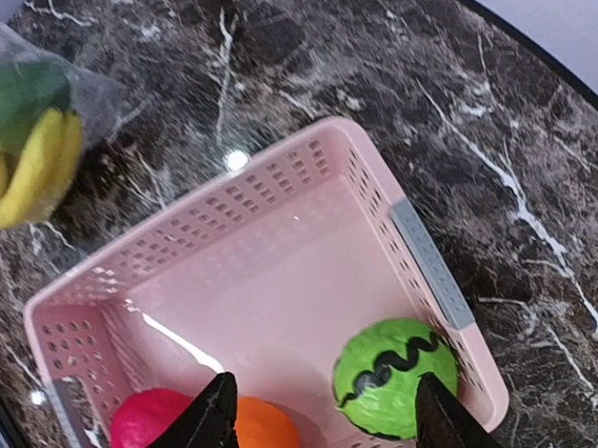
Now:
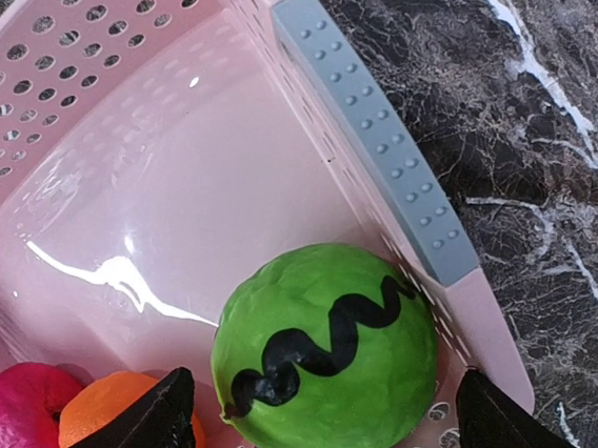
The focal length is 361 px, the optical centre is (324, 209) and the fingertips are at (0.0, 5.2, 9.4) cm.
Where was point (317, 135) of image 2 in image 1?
[395, 259]
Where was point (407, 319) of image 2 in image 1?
[442, 351]
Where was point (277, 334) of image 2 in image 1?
[381, 353]
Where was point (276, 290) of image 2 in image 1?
[378, 335]
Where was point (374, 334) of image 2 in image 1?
[426, 355]
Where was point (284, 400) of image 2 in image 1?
[382, 384]
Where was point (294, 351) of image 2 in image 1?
[389, 360]
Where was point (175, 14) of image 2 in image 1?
[315, 178]
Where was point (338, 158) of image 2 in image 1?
[406, 273]
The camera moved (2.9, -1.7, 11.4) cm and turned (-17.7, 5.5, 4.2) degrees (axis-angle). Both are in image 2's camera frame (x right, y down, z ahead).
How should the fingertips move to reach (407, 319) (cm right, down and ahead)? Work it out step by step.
In image 1: (442, 351)
Lens distortion: too large to triangulate
Depth by eye ~ 9.9 cm
Right of the camera ~ 2.4 cm
Down from the camera ~ 3.2 cm
From the fingertips = (right, down, depth) - fingertips = (2.4, 3.2, 9.9) - (0.0, 5.2, 9.4) = (2.4, -2.0, 0.5) cm
Would closing now pinch that exact spot? maybe
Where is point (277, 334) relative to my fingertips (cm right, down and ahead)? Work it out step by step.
In image 1: (381, 353)
Lens distortion: too large to triangulate
Depth by eye ~ 9.2 cm
Right of the camera ~ -1.3 cm
Down from the camera ~ 3.3 cm
From the fingertips = (right, down, depth) - fingertips = (-1.3, 3.3, 9.2) - (0.0, 5.2, 9.4) = (-1.3, -1.9, -0.2) cm
Would closing now pinch that exact spot? maybe
